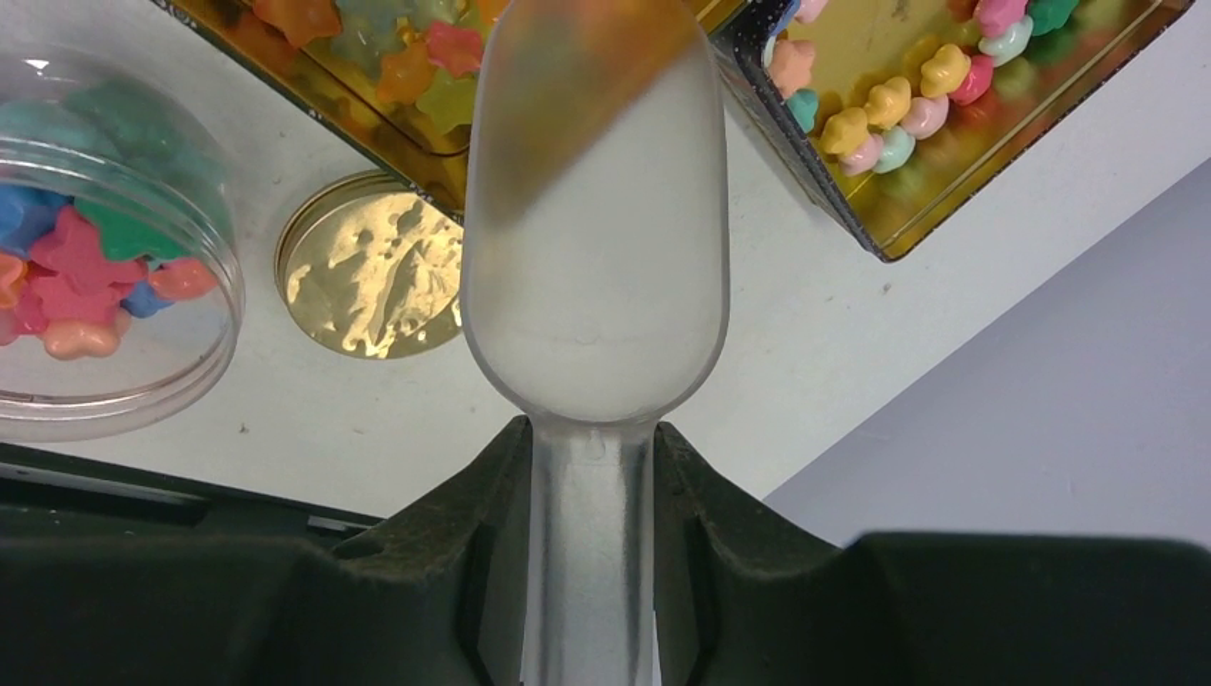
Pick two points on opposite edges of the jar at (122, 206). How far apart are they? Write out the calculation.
Physical size ≈ 10.2 cm
Opposite edges: (122, 70), (122, 430)
Apparent size = 430 - 70 = 360 px
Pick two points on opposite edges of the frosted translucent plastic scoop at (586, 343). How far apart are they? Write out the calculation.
Physical size ≈ 5.1 cm
Opposite edges: (470, 343), (721, 343)
Apparent size = 721 - 470 = 251 px
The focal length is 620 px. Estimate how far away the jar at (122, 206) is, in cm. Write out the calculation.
Depth = focal length · physical size / apparent size = 620 · 10.2 / 360 = 17.6 cm
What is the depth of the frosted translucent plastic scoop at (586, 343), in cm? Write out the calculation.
Depth = focal length · physical size / apparent size = 620 · 5.1 / 251 = 12.6 cm
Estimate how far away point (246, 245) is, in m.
0.217
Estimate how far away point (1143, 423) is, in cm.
49.6
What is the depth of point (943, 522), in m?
0.543
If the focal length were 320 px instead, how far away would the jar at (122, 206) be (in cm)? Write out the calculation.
Depth = focal length · physical size / apparent size = 320 · 10.2 / 360 = 9.1 cm
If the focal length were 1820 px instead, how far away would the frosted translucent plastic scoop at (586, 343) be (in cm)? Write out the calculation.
Depth = focal length · physical size / apparent size = 1820 · 5.1 / 251 = 37.0 cm
